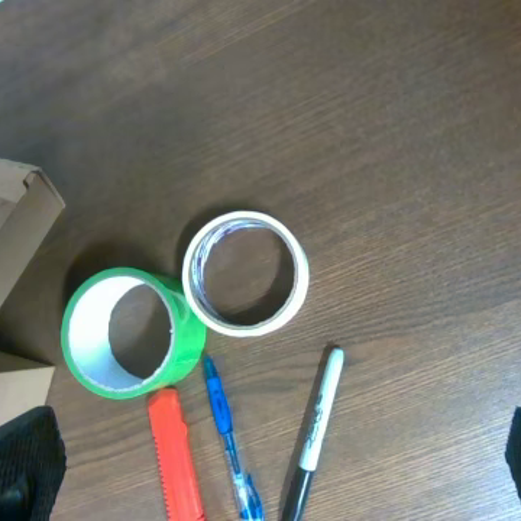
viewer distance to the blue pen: 33.7 cm
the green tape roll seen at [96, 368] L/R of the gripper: left
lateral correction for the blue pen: 3.4 cm left
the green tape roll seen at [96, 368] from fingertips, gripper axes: 14.1 cm left, 14.1 cm down, 20.2 cm forward
